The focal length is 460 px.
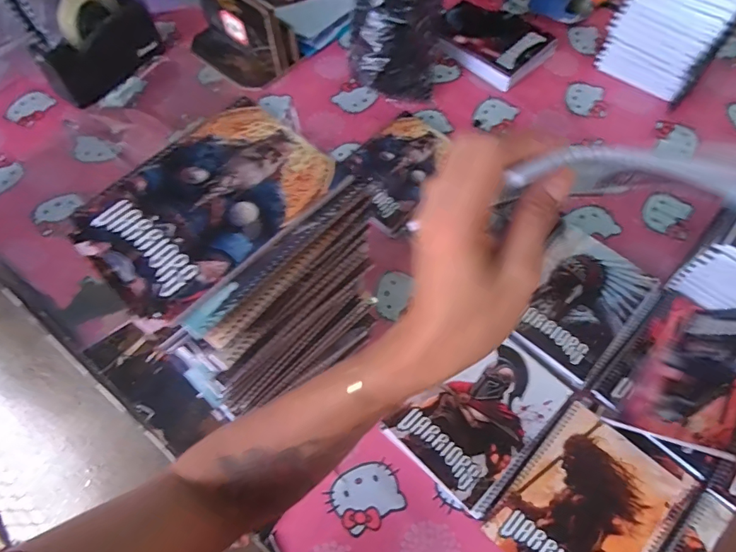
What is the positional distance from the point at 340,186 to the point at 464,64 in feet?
1.972

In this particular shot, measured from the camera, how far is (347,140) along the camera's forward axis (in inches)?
33.20

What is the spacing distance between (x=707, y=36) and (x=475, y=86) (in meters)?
0.358

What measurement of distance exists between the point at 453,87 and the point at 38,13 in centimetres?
75.3

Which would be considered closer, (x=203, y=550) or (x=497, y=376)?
(x=203, y=550)

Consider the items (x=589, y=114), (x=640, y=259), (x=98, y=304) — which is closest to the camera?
(x=98, y=304)

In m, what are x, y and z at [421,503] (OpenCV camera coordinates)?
(0.064, 0.272, 0.520)

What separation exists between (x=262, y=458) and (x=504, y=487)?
33.7 centimetres

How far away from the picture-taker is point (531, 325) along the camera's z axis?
0.610 m

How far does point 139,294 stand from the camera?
36.6 centimetres

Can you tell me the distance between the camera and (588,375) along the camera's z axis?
0.578 meters

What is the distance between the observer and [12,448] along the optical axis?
147.1 cm

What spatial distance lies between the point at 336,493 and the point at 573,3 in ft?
3.337

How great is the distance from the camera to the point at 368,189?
0.424 metres

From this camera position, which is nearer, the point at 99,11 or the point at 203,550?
the point at 203,550

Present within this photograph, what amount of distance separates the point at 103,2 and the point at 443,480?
0.973 meters

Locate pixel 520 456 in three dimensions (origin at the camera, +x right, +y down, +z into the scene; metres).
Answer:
(0.185, 0.219, 0.529)

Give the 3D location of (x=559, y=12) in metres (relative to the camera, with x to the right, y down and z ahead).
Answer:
(0.377, -0.511, 0.951)

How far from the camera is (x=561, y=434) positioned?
21.14 inches

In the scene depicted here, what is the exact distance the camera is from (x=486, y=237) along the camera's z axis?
22.7 centimetres

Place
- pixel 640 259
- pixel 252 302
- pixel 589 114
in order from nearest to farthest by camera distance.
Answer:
pixel 252 302
pixel 640 259
pixel 589 114

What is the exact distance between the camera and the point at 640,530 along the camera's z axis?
48.2cm
